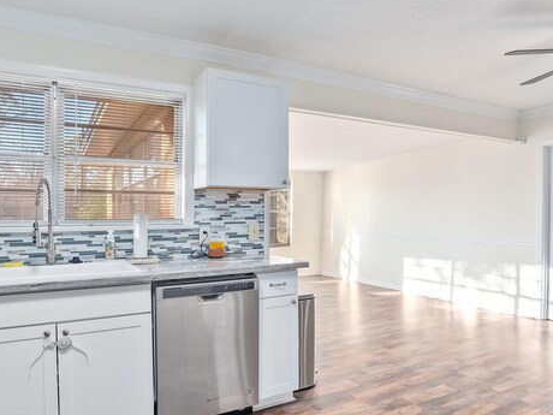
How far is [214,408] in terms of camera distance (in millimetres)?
2392

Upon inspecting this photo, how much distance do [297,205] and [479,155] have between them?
3987 millimetres

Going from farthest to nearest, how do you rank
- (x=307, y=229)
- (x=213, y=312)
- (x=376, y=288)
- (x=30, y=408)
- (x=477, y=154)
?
(x=307, y=229) > (x=376, y=288) > (x=477, y=154) > (x=213, y=312) > (x=30, y=408)

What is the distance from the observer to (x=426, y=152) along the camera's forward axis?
262 inches

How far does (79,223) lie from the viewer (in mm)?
2669

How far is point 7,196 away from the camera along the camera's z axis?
2.51 m

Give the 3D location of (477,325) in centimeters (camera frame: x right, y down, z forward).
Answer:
(222, 130, 475)

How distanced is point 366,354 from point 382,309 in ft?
6.41

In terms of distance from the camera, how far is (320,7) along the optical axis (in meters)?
2.54

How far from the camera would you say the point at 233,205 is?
3.16 metres

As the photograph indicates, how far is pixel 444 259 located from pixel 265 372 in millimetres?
4464

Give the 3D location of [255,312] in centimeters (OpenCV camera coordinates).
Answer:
(-13, 62, 252)

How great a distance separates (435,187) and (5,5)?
18.7 ft

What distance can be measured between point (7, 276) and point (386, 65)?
2.99 metres

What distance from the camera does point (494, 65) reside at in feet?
11.4

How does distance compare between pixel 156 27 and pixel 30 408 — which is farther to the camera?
pixel 156 27

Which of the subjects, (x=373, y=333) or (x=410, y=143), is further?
(x=410, y=143)

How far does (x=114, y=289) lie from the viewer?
2.12 m

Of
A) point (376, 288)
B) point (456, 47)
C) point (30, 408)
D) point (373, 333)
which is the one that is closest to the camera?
point (30, 408)

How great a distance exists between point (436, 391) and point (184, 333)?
5.95 ft

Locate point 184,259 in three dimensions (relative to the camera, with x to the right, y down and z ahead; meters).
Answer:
(-0.62, 0.35, 2.88)

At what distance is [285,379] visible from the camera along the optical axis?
8.73 ft

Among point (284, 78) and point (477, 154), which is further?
point (477, 154)
